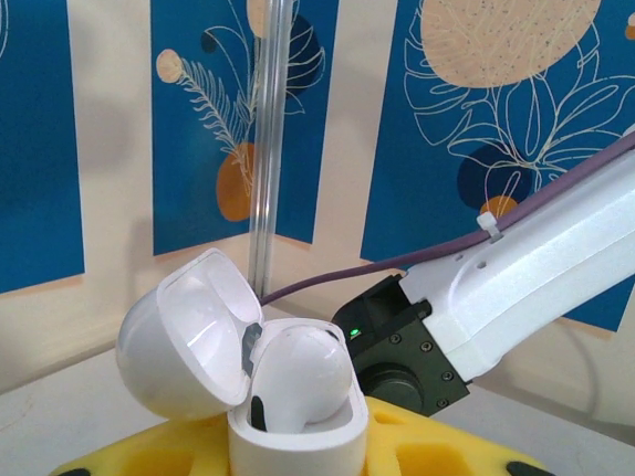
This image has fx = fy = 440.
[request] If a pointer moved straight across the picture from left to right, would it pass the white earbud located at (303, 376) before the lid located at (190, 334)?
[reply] no
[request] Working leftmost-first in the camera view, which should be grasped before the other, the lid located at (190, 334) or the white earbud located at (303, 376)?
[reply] the lid
